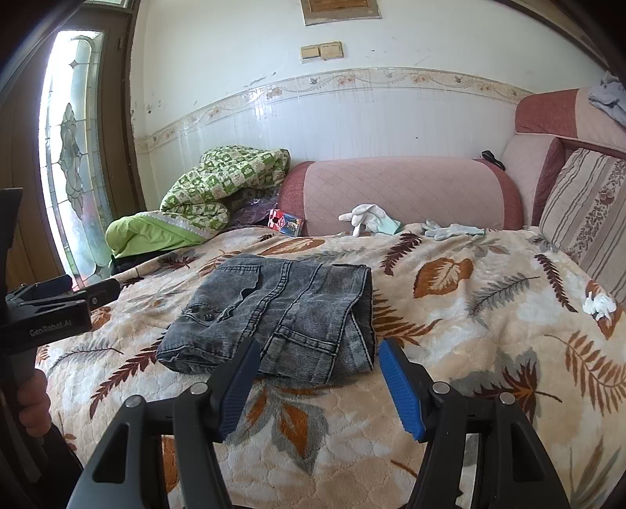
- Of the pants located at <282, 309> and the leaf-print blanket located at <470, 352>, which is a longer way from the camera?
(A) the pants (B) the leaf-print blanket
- (A) the pants
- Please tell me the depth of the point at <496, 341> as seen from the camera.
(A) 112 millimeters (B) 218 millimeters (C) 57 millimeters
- (B) 218 millimeters
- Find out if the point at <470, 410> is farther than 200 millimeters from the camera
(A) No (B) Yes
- (A) No
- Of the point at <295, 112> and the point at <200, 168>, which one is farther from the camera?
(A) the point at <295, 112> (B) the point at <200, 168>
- (A) the point at <295, 112>
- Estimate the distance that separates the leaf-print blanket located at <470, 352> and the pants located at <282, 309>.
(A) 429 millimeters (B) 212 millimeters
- (B) 212 millimeters
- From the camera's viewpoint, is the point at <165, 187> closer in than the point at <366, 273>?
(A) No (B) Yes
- (A) No
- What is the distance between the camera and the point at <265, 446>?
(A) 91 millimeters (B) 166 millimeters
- (B) 166 millimeters
